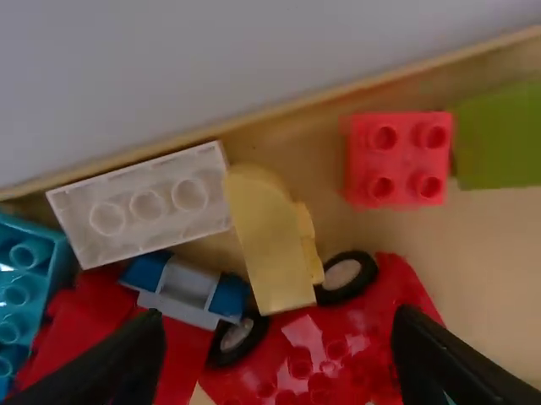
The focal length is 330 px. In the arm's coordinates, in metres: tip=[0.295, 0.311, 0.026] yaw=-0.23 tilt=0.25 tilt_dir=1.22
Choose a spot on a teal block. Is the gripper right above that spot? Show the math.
Teal block: pixel (26, 287)
Spot straight below the gripper: (277, 295)
Error right in the image ≈ -0.092 m
Error up in the image ≈ -0.001 m
Image right, in the arm's axes = (cos(yaw), sin(yaw)) = (cos(-0.23), sin(-0.23)) = (0.974, -0.228)
Image up, in the arm's axes = (-sin(yaw), cos(yaw)) = (0.228, 0.974)
Move = error right × image right + error up × image up = -0.092 × (0.974, -0.228) + (-0.001) × (0.228, 0.974) = (-0.090, 0.020) m
Target = tip + move = (0.295, 0.311) + (-0.090, 0.020) = (0.205, 0.331) m
Length of the move = √((-0.090)² + 0.020²) = 0.092 m
Lined up (within 0.02 m)? 0.092 ≥ 0.02, so no
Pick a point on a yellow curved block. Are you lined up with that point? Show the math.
Yellow curved block: pixel (268, 240)
Spot straight below the gripper: (277, 295)
Error right in the image ≈ -0.003 m
Error up in the image ≈ 0.020 m
Image right, in the arm's axes = (cos(yaw), sin(yaw)) = (cos(-0.23), sin(-0.23)) = (0.974, -0.228)
Image up, in the arm's axes = (-sin(yaw), cos(yaw)) = (0.228, 0.974)
Move = error right × image right + error up × image up = -0.003 × (0.974, -0.228) + 0.020 × (0.228, 0.974) = (0.002, 0.020) m
Target = tip + move = (0.295, 0.311) + (0.002, 0.020) = (0.297, 0.331) m
Length of the move = √(0.002² + 0.020²) = 0.02010 m
Lined up (within 0.02 m)? 0.02010 ≥ 0.02, so no
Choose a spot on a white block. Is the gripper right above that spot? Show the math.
White block: pixel (143, 203)
Spot straight below the gripper: (277, 295)
Error right in the image ≈ -0.050 m
Error up in the image ≈ 0.028 m
Image right, in the arm's axes = (cos(yaw), sin(yaw)) = (cos(-0.23), sin(-0.23)) = (0.974, -0.228)
Image up, in the arm's axes = (-sin(yaw), cos(yaw)) = (0.228, 0.974)
Move = error right × image right + error up × image up = -0.050 × (0.974, -0.228) + 0.028 × (0.228, 0.974) = (-0.042, 0.039) m
Target = tip + move = (0.295, 0.311) + (-0.042, 0.039) = (0.253, 0.350) m
Length of the move = √((-0.042)² + 0.039²) = 0.057 m
Lined up (within 0.02 m)? 0.057 ≥ 0.02, so no
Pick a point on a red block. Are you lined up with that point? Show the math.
Red block: pixel (399, 159)
Spot straight below the gripper: (277, 295)
Error right in the image ≈ 0.043 m
Error up in the image ≈ 0.045 m
Image right, in the arm's axes = (cos(yaw), sin(yaw)) = (cos(-0.23), sin(-0.23)) = (0.974, -0.228)
Image up, in the arm's axes = (-sin(yaw), cos(yaw)) = (0.228, 0.974)
Move = error right × image right + error up × image up = 0.043 × (0.974, -0.228) + 0.045 × (0.228, 0.974) = (0.052, 0.034) m
Target = tip + move = (0.295, 0.311) + (0.052, 0.034) = (0.347, 0.345) m
Length of the move = √(0.052² + 0.034²) = 0.062 m
Lined up (within 0.02 m)? 0.062 ≥ 0.02, so no
